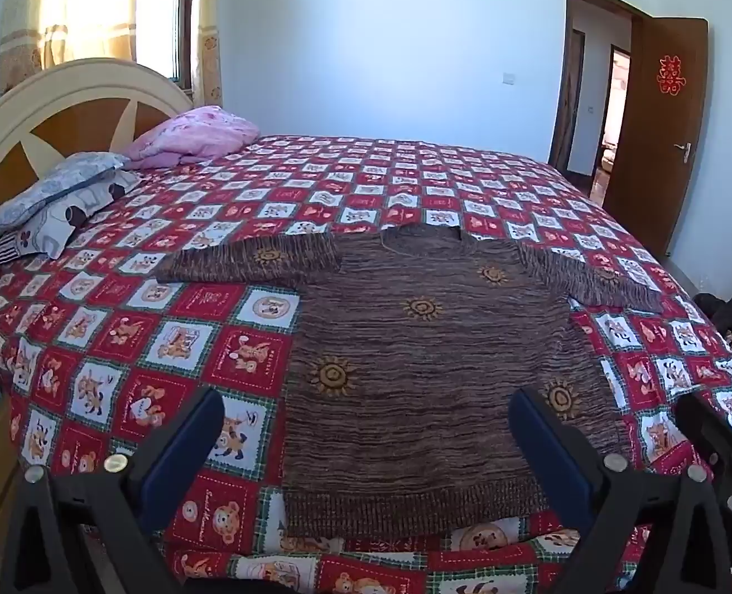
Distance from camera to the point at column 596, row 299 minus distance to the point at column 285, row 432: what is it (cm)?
around 16.6 centimetres
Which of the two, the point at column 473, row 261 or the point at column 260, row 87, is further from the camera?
the point at column 260, row 87
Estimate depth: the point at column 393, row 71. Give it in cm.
around 200.0 centimetres
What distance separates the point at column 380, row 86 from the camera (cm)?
around 206.2 centimetres
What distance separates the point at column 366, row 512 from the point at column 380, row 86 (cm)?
around 245.6 centimetres
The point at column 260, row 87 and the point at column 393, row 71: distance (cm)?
around 96.7 centimetres
